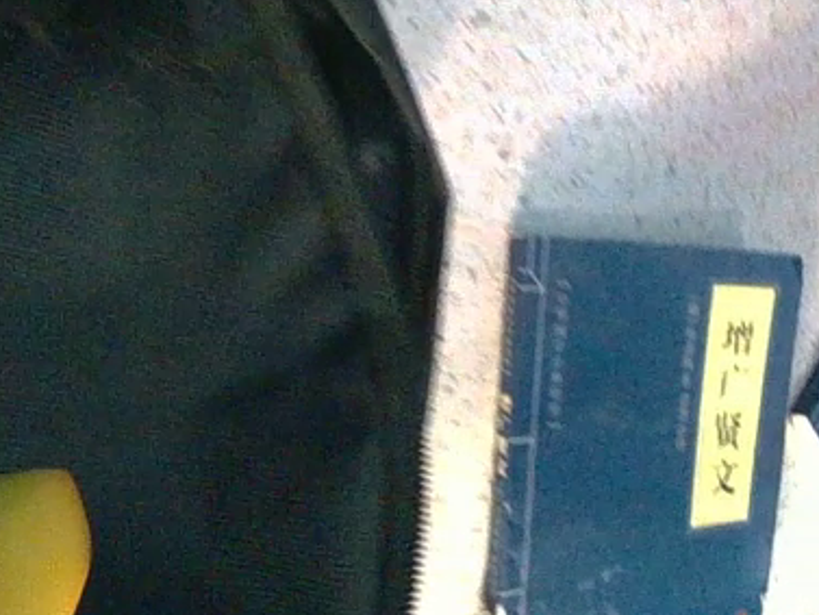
Prompt: With the picture turned half a revolution, where would the gripper lie relative to the book located at x=648, y=353, right or left?
Response: Right.

Prompt: Which way, left or right, should the yellow label located at x=739, y=309 be pushed, as seen from the camera, to bring it to the middle of the picture?
Response: Left.

